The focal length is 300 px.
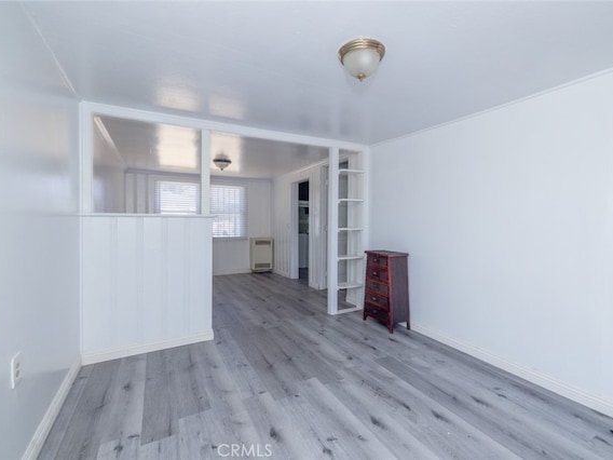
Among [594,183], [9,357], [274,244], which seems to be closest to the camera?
[9,357]

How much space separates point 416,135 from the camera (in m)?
3.26

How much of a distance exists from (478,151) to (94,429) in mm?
3430

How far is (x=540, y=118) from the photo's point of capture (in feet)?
7.13

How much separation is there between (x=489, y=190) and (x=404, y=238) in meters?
1.10

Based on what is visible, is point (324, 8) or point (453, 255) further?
point (453, 255)

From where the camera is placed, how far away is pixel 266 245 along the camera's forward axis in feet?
22.3

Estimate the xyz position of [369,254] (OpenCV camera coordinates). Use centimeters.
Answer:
(75, 29, 347)

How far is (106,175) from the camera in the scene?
11.8ft

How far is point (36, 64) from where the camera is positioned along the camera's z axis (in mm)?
1628

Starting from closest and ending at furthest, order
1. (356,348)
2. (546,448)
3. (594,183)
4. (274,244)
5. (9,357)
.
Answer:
(9,357) → (546,448) → (594,183) → (356,348) → (274,244)

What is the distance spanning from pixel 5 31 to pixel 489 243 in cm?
326

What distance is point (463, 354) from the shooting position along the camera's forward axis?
2.68 metres

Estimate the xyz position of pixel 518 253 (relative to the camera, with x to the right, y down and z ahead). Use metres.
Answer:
(1.70, 0.19, 2.32)

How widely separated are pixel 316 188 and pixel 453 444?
411 centimetres

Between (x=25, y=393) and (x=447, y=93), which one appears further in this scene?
(x=447, y=93)

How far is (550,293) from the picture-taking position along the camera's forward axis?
2.12m

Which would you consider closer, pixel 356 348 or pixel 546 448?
pixel 546 448

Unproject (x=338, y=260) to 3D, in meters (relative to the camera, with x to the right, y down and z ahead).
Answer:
(0.45, 0.42, 4.06)

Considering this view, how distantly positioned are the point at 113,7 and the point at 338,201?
2798mm

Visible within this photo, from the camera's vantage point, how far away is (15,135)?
4.50 feet

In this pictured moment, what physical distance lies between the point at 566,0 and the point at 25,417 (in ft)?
10.2

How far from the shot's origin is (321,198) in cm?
507
